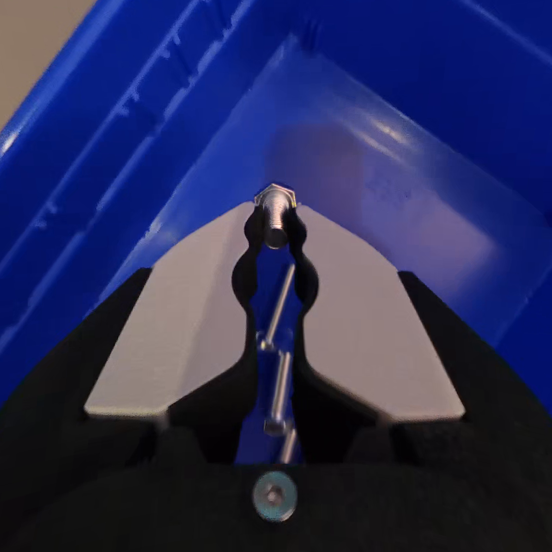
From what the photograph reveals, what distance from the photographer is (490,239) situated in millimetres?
192

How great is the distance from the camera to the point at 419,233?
0.19m

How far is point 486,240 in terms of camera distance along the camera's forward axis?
19.2cm

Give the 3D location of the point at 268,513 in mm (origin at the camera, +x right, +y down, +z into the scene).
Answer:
(-1, 31, 53)

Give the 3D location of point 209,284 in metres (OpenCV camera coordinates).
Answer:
(-0.016, 0.001, 0.090)

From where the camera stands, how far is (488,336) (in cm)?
19.7

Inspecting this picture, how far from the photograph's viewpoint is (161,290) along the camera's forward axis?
8.8 cm

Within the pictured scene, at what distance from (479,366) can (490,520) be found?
29mm

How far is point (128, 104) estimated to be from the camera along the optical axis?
4.68 inches

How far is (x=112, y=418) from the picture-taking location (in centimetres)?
6.4

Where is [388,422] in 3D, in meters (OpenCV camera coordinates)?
(0.019, 0.024, 0.065)

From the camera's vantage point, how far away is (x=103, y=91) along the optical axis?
0.11m

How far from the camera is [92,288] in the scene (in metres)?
0.18
